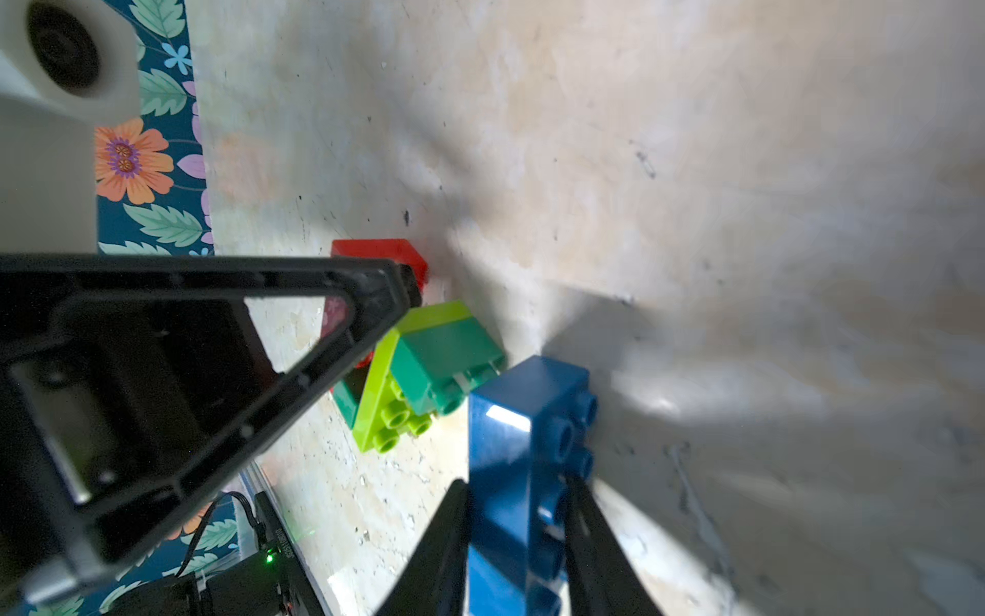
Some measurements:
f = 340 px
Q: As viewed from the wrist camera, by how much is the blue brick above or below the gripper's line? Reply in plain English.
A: 3.3 centimeters up in the wrist view.
